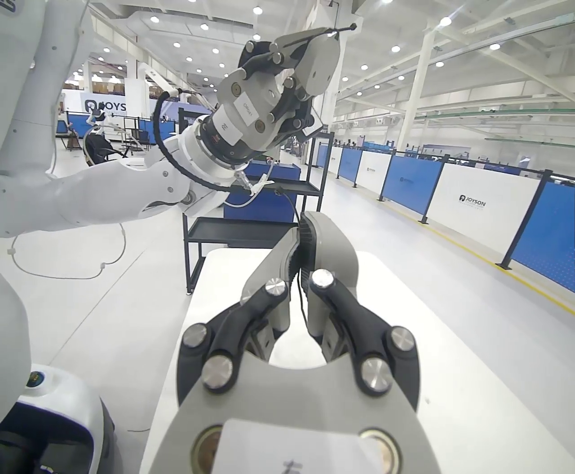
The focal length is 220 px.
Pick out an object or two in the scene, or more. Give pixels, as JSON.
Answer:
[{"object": "black zip tie", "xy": [353, 27]}]

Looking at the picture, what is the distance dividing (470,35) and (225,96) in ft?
21.31

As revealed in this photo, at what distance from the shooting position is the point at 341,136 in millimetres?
6591

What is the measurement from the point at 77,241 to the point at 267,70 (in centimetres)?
222.9

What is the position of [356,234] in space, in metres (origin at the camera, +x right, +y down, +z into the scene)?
(0.914, 0.155, 2.964)

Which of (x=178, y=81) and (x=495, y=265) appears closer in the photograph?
(x=495, y=265)

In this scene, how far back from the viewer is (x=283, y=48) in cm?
16.8

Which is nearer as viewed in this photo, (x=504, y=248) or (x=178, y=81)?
(x=504, y=248)

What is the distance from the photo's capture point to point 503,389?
0.35 meters

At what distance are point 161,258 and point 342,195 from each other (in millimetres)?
4204

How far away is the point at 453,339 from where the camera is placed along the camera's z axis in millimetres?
461

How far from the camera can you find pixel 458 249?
296.9 cm

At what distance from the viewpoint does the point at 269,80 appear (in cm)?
18.7

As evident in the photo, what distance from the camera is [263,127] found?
20.6 centimetres

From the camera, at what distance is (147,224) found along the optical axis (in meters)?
2.08

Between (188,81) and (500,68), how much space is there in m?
8.20

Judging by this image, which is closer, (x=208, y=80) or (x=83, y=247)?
(x=83, y=247)

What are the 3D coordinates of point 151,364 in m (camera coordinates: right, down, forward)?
(-0.625, 0.632, 0.886)
